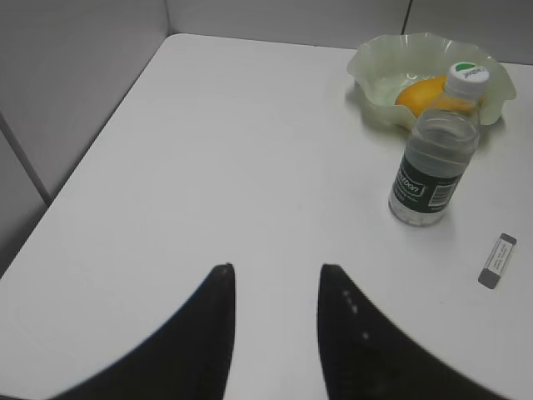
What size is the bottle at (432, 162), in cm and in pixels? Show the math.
Physical size: about 17.2 cm
Endpoints: (403, 221), (480, 67)
Apparent size = sqrt((480 - 403)^2 + (221 - 67)^2) = 172 px
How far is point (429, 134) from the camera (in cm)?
36.7
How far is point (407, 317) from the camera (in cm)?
37.1
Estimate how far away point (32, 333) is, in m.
0.358
